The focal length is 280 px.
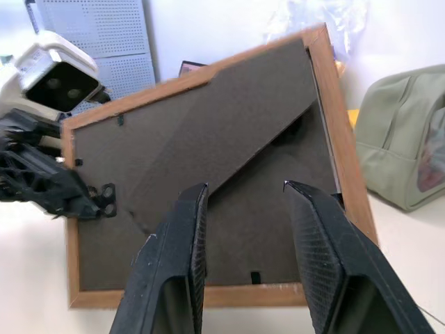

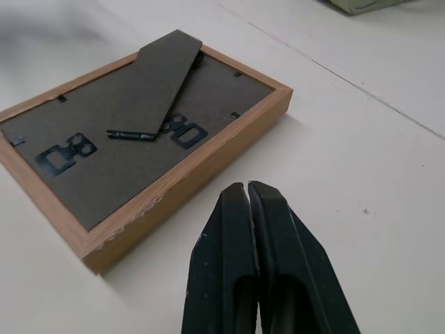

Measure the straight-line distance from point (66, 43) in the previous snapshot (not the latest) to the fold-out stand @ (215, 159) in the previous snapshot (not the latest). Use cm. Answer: approx. 13.9 centimeters
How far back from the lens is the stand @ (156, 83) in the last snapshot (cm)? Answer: approx. 18.9 centimeters
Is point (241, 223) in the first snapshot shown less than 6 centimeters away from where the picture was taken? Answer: no
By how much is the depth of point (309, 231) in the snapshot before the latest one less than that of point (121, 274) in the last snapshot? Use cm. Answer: 6.1 centimeters
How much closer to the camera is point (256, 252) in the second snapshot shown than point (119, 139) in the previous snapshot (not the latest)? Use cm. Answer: 11.0 centimeters
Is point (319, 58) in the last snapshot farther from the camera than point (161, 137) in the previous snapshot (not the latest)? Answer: yes
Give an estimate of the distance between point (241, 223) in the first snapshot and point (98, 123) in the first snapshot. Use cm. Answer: approx. 11.6 centimeters
